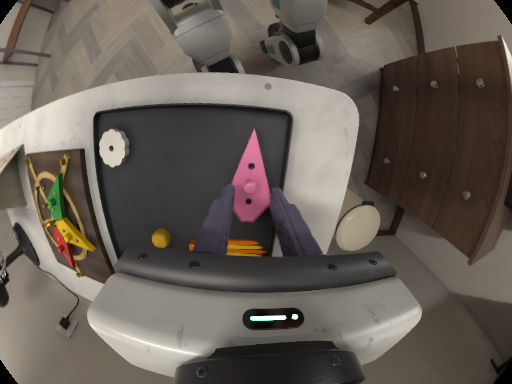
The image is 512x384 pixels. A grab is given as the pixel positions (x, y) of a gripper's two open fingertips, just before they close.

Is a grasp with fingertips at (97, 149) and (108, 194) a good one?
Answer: No

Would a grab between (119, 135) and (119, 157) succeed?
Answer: No

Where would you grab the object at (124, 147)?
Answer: [[111, 122], [119, 171]]

